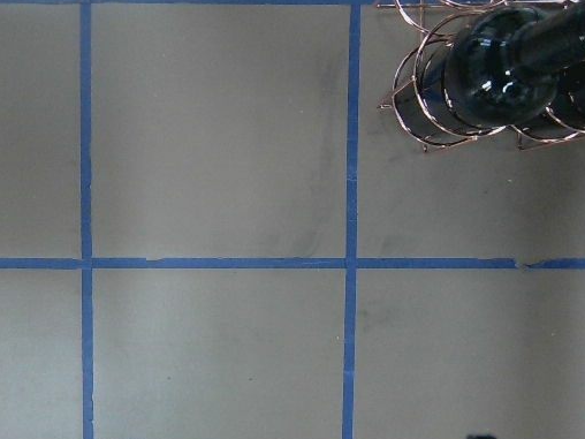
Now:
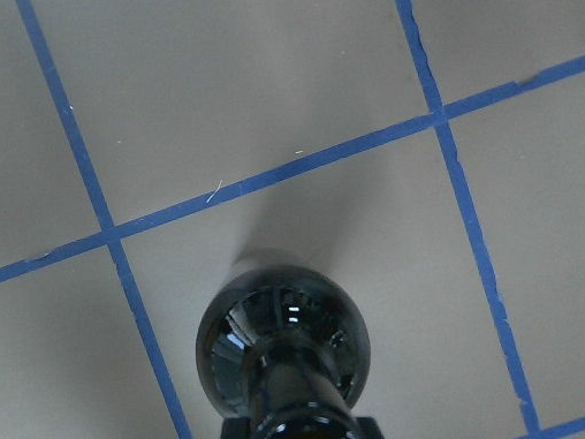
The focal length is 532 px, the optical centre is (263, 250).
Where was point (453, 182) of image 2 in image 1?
[84, 312]
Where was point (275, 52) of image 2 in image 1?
out of view
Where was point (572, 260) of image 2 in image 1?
[151, 394]
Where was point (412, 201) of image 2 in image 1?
[52, 315]
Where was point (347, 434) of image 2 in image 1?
moved
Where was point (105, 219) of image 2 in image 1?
out of view
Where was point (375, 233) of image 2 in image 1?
[19, 328]
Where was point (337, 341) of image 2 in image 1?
out of view
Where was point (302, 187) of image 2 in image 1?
out of view
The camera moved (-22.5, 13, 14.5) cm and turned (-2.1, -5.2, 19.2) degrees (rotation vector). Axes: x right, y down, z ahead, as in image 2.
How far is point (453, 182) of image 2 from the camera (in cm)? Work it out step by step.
Same point in image 1: (84, 312)
Lens distortion: small
Without the rotation = (84, 312) rotated by (2.1, 5.2, -19.2) degrees = (162, 337)
Parallax in x = 162 − 453 = -291 px
Pixels from centre = 162 − 263 = -101 px
Depth = (focal length × move right − pixels from centre × move ahead) ÷ parallax = (532 × (-22.5) − (-101) × 14.5) ÷ (-291) = (-11970 − (-1464.5)) ÷ (-291) = -10505.5 ÷ (-291) = 36.1 cm
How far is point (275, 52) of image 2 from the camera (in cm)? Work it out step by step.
Same point in image 1: out of view, so can't triangulate
Depth ≈ 35.9 cm
